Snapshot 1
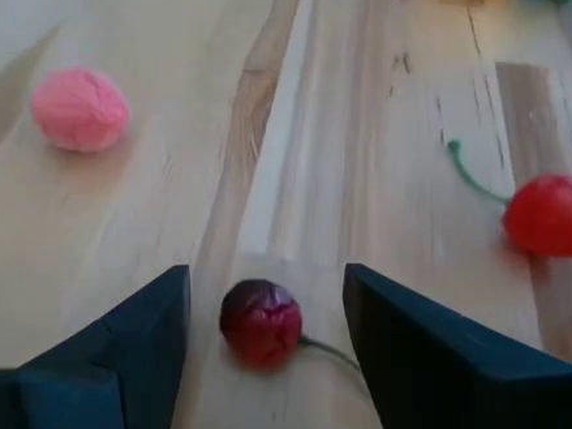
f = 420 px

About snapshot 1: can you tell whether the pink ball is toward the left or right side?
left

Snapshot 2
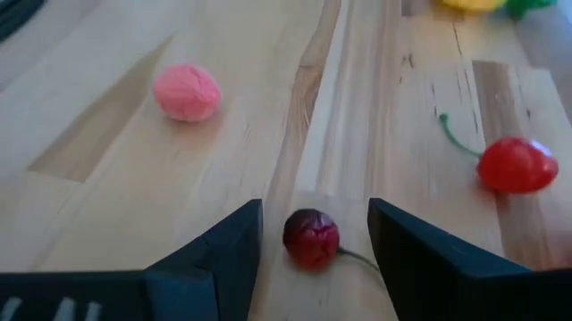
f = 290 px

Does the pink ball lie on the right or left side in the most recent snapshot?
left

